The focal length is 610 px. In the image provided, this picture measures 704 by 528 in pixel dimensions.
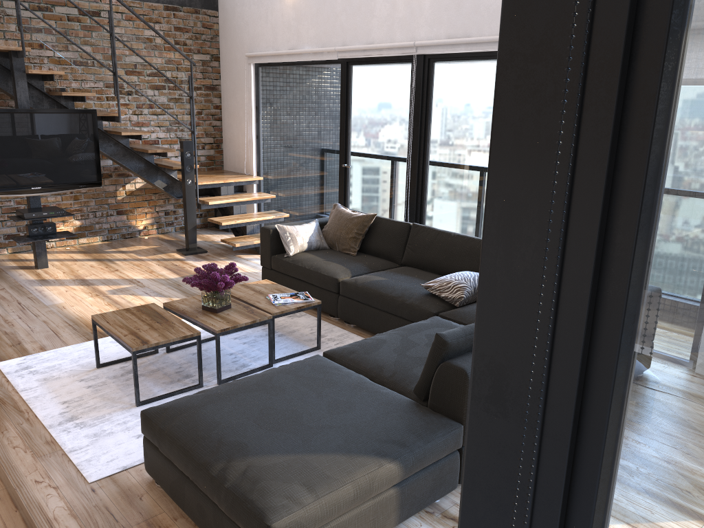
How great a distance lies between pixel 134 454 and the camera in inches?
115

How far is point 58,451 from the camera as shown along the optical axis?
2.93 m

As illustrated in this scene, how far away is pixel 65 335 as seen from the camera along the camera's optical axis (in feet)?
14.2

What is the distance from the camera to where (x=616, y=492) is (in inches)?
26.0

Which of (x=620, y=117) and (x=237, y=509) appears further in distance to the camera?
(x=237, y=509)

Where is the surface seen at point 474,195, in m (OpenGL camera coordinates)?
(1.04, 0.66, -5.16)

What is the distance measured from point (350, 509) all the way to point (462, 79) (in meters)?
3.87

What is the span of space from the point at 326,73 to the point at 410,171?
1.54 meters

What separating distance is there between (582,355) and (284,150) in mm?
6648

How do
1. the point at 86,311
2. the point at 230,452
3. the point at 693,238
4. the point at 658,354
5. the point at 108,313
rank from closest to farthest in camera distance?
the point at 693,238 < the point at 658,354 < the point at 230,452 < the point at 108,313 < the point at 86,311

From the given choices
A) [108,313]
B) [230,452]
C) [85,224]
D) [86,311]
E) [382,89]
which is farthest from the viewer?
[85,224]

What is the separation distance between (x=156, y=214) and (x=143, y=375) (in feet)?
13.6

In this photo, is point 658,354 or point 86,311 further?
point 86,311

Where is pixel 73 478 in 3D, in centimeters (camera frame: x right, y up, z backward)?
(-125, -92, -273)

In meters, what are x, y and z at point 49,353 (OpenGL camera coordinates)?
(-1.99, -0.53, -4.02)

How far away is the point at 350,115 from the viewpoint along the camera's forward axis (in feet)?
20.1

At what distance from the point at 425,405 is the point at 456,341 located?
354mm

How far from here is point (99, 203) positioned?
22.9 ft

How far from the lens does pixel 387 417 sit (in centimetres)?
258

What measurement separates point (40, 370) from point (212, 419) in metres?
1.85

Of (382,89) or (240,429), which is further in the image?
(382,89)

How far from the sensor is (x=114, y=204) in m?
7.10

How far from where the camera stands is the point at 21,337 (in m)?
4.29
